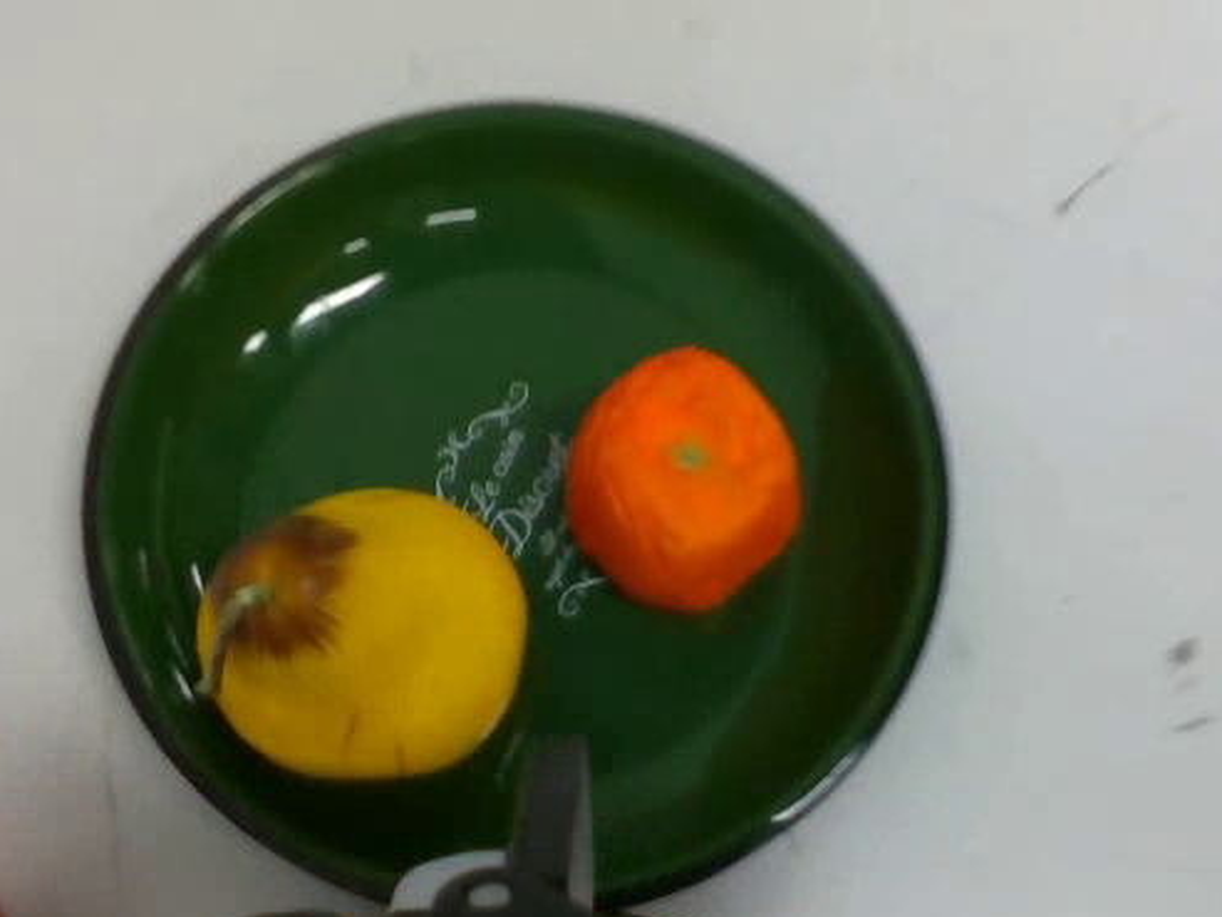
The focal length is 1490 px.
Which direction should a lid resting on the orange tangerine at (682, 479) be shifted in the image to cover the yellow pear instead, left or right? left
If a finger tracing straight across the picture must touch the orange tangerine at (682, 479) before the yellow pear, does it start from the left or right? right
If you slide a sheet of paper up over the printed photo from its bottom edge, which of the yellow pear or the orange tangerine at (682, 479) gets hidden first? the yellow pear
